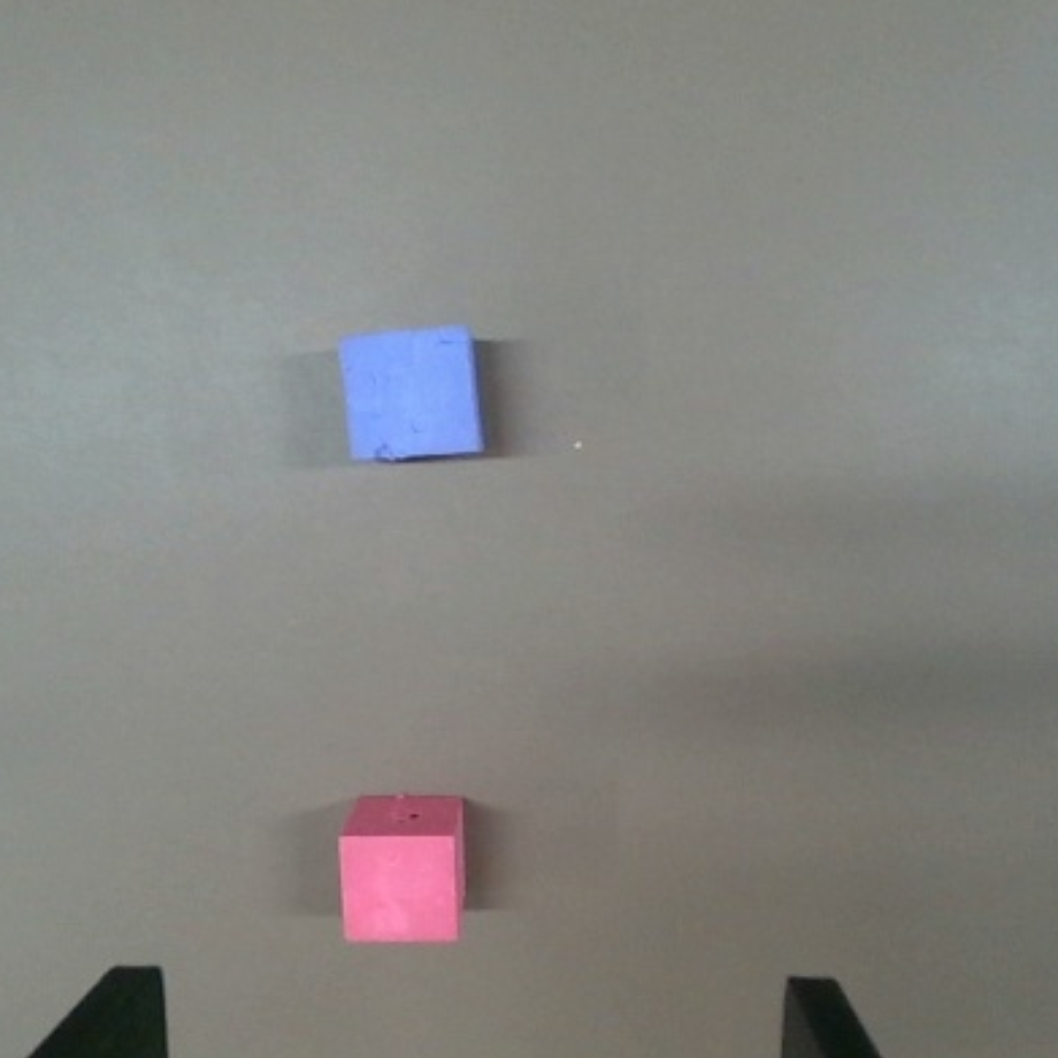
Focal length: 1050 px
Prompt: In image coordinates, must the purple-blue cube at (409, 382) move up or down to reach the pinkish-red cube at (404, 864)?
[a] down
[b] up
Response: [a]

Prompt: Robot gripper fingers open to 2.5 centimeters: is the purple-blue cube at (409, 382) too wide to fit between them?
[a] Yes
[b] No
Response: [a]

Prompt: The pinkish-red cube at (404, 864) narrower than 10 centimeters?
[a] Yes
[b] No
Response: [a]

